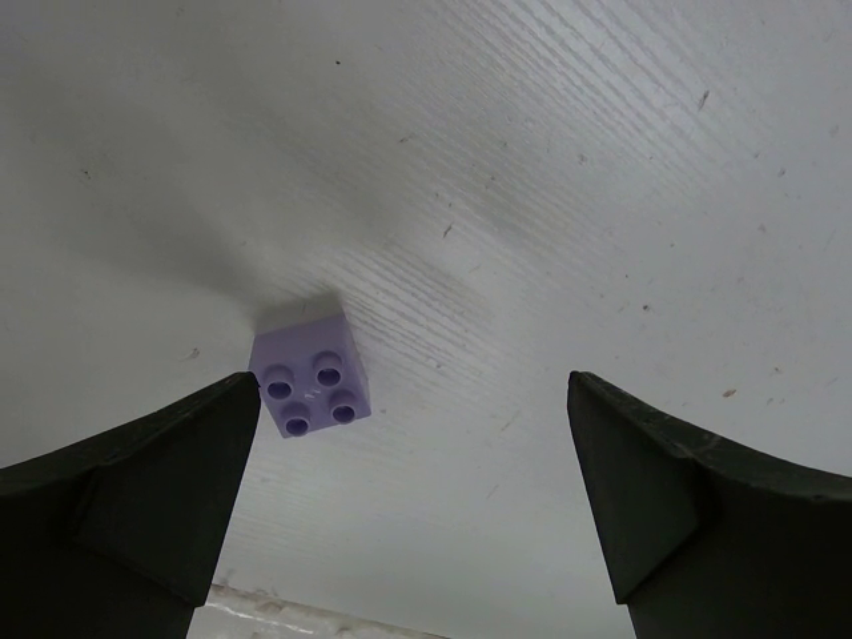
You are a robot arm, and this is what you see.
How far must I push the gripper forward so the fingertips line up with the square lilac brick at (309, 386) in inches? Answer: 0.3 inches
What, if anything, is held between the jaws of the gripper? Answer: Nothing is held between them.
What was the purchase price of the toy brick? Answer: The price of the toy brick cannot be determined from the photo.
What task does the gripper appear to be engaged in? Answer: The gripper appears to be approaching a toy brick, possibly in order to pick it up.
